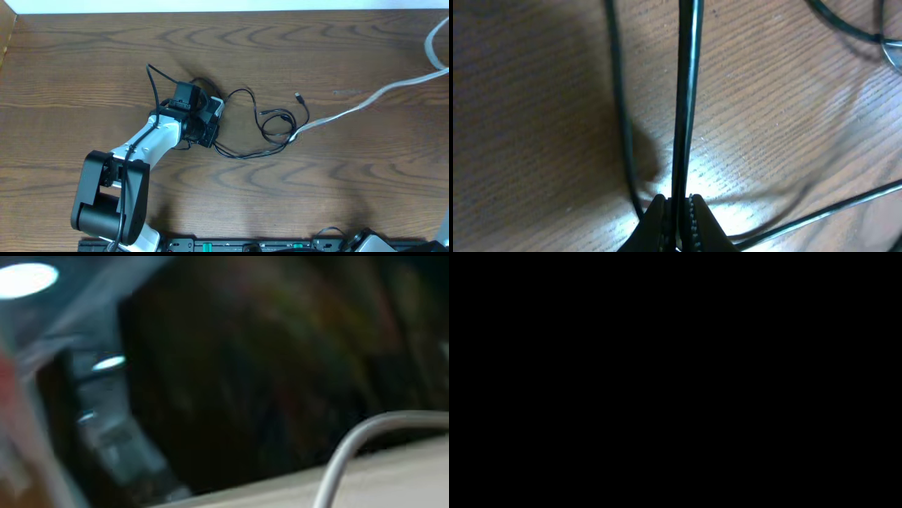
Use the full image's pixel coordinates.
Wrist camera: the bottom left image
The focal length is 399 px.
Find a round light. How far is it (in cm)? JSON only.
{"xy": [16, 279], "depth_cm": 105.1}
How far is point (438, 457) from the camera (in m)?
0.523
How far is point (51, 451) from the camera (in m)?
1.091
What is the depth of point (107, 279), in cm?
91.6
